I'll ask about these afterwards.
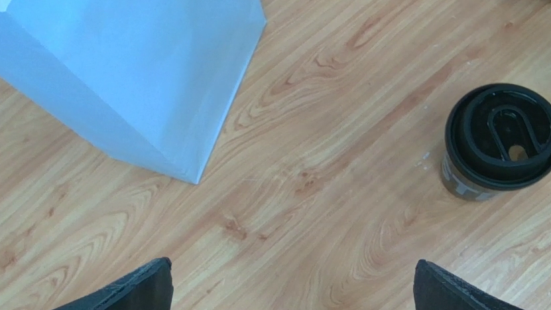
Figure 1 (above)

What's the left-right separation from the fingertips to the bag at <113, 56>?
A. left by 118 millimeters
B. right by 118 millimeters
A
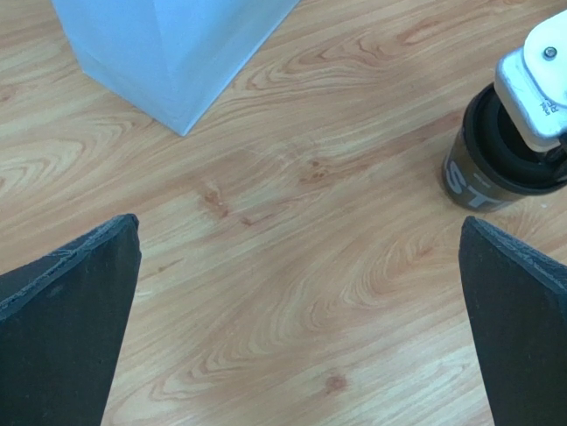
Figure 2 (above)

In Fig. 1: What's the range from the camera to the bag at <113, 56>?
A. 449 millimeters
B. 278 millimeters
B
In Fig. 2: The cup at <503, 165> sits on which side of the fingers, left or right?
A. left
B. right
B
